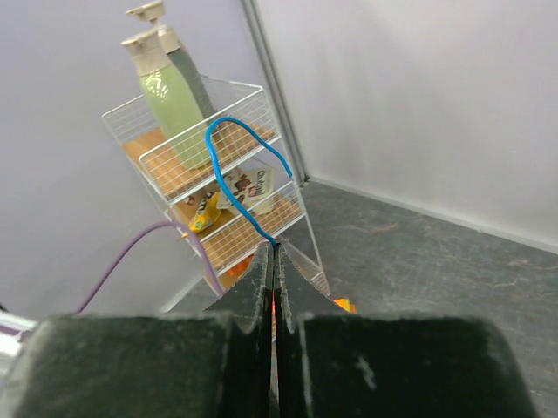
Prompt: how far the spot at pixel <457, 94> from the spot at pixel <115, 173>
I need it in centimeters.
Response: About 72.7 cm

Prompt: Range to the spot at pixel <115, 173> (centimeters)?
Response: About 75.2 cm

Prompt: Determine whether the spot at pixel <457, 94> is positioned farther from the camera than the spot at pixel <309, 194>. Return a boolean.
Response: False

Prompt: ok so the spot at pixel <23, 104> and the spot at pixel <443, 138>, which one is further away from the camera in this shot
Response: The spot at pixel <443, 138>

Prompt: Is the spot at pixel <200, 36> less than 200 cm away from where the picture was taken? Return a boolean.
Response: True

